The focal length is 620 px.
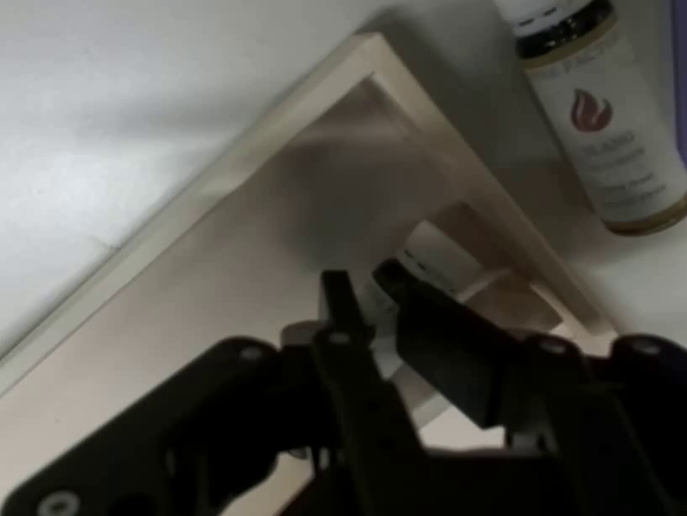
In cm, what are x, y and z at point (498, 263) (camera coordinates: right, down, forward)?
(4.5, 0.1, 19.1)

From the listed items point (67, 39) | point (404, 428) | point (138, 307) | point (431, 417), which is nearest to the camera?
point (404, 428)

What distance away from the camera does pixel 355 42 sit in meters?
0.160

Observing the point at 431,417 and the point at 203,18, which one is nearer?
the point at 203,18

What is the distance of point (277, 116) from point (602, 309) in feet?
0.408

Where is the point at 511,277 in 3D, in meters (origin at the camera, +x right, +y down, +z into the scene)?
(0.049, 0.006, 0.189)

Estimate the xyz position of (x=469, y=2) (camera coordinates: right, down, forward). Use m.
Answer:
(0.033, -0.068, 0.169)

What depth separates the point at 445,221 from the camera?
0.187m

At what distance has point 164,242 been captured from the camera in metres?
0.171

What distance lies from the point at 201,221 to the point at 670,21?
141 mm

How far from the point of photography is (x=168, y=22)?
15.7 cm

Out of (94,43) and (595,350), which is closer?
(94,43)

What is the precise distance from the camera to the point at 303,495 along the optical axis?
0.089 m

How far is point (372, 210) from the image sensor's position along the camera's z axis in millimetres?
183

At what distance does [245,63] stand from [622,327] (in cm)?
14.8

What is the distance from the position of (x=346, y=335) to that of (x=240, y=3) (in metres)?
0.092

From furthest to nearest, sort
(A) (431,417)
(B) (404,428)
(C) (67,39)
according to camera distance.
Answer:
(A) (431,417) > (C) (67,39) > (B) (404,428)

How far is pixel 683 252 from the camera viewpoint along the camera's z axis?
0.208 meters

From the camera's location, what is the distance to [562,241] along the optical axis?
20.0 cm

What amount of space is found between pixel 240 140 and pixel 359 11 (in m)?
0.047

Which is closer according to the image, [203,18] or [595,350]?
[203,18]

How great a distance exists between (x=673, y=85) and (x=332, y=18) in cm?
10.0

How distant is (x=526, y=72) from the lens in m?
0.166
